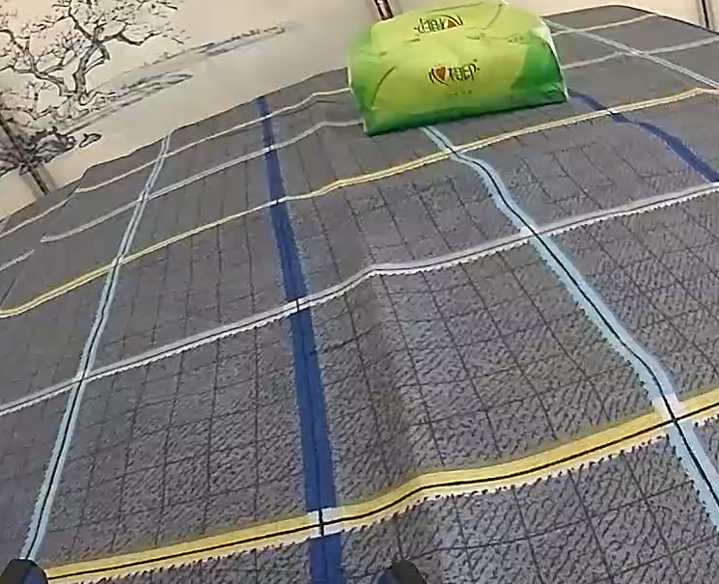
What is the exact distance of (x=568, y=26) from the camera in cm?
52.5

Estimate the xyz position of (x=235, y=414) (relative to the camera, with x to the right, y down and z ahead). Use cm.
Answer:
(-4.2, 4.2, 19.7)

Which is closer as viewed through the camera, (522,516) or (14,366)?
(522,516)

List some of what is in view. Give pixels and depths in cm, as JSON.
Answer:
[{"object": "green soft pack", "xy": [457, 65], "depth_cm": 34.7}]

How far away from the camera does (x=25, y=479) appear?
19.8cm

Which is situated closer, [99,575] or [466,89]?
[99,575]

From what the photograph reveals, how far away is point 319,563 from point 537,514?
0.187 ft

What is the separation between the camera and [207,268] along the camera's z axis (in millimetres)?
296

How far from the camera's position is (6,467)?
20.8 centimetres

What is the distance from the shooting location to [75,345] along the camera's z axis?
0.905 feet

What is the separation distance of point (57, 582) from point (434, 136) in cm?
30.9

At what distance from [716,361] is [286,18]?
24.88 inches

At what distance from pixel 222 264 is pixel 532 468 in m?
0.20

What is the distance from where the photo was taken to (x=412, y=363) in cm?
19.3

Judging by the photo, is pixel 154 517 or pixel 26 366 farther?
pixel 26 366

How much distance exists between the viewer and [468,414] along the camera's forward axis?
169 millimetres

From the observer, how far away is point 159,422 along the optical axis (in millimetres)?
204

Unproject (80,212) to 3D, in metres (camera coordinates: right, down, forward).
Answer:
(-0.232, -0.075, 0.465)
